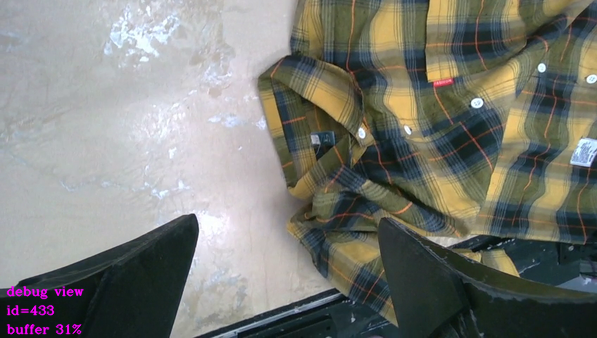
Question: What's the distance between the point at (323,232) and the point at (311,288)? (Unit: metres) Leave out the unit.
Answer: 0.106

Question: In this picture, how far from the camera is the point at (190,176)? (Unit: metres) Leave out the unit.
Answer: 0.346

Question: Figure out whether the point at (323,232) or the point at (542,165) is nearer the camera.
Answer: point at (323,232)

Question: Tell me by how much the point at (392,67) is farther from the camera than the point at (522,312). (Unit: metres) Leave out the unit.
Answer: 0.293

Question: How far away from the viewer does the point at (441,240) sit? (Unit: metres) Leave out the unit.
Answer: 0.457

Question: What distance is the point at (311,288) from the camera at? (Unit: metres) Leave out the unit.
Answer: 0.422

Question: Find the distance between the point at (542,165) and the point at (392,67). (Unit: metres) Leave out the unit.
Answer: 0.314

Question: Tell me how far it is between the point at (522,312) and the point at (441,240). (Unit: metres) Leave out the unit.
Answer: 0.447

